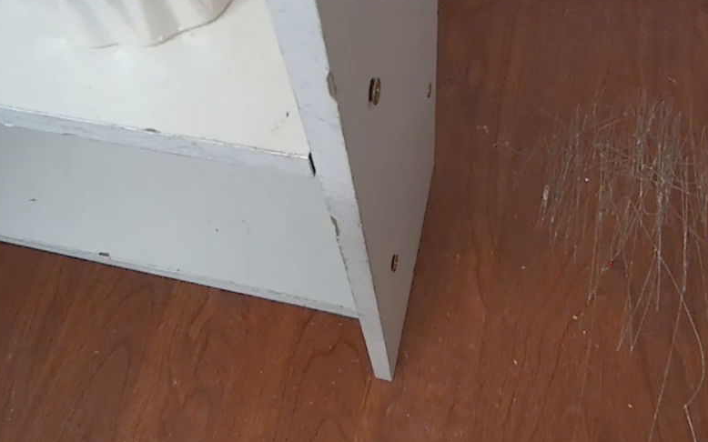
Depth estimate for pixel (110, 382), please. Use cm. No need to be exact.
It's roughly 40 centimetres from the lens.
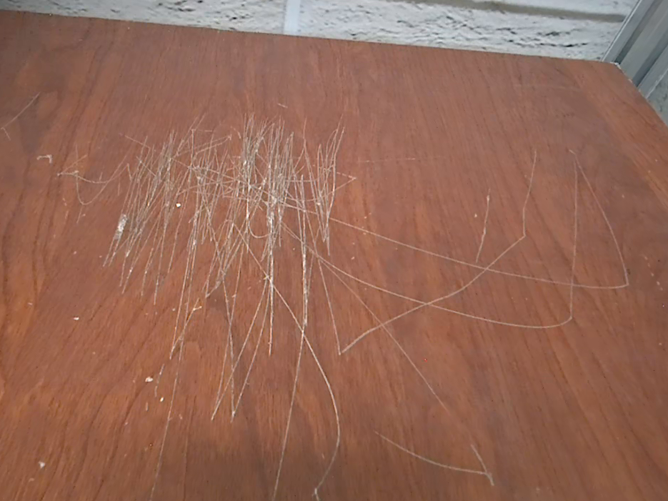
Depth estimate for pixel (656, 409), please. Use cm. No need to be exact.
It's roughly 22 centimetres from the lens.
